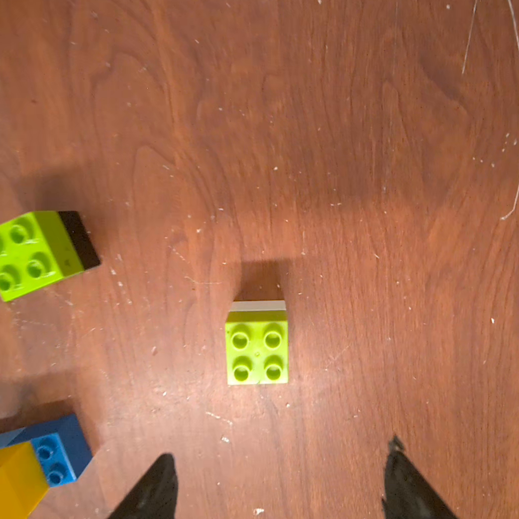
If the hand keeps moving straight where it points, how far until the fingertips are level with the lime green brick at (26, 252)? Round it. 0.10m.
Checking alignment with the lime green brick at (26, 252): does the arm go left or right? Left.
